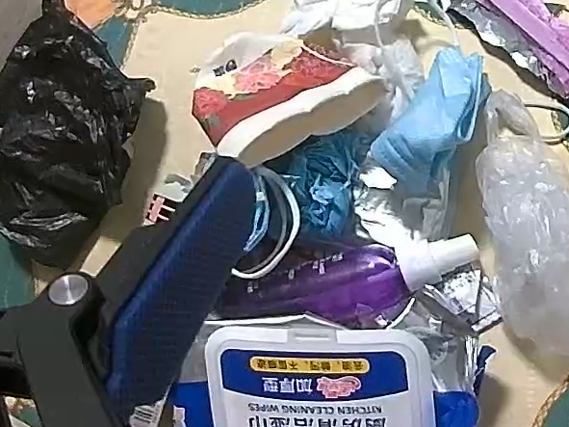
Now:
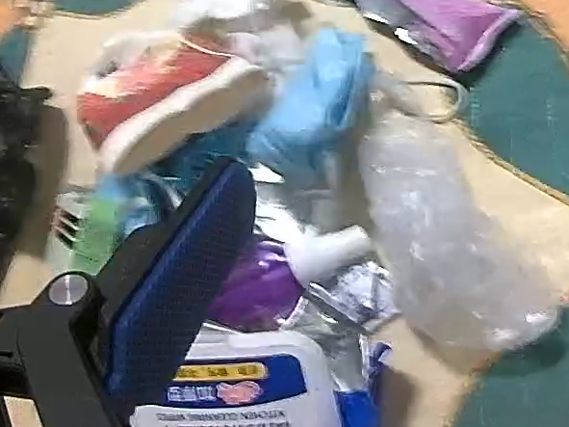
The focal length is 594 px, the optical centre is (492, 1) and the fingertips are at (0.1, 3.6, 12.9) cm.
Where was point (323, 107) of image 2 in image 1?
[452, 119]
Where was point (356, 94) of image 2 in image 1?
[477, 111]
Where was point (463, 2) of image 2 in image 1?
out of view
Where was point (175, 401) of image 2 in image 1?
[271, 392]
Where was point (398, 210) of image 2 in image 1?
[519, 220]
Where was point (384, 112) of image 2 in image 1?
[498, 130]
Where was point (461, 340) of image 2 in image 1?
[559, 348]
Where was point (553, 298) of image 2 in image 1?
out of view
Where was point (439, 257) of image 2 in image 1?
[554, 265]
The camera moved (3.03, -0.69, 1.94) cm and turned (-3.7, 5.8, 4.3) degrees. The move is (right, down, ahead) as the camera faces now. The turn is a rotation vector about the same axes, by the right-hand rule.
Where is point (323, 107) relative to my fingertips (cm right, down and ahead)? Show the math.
In image 1: (452, 119)
Lens distortion: too large to triangulate
Depth by eye ≈ 23.9 cm
Right of the camera ≈ -7.1 cm
Down from the camera ≈ 4.4 cm
Offset = (right, down, depth) - fingertips = (-7.1, 4.4, 23.9) - (0.1, 3.6, 12.9) = (-7.2, 0.8, 11.0) cm
Is that point where the fingertips would close? no
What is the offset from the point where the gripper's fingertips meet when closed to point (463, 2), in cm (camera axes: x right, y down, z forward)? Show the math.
In image 1: out of view, so can't triangulate
Depth by eye ≈ 32.1 cm
Right of the camera = (x - centre x) * depth / focal length = (463 - 492) * 32.1 / 594 = -1.6 cm
Down from the camera = (y - centre y) * depth / focal length = (2 - 1) * 32.1 / 594 = 0.1 cm
Offset = (right, down, depth) - fingertips = (-1.6, 0.1, 32.1) - (0.1, 3.6, 12.9) = (-1.7, -3.5, 19.2) cm
Is that point where the fingertips would close? no
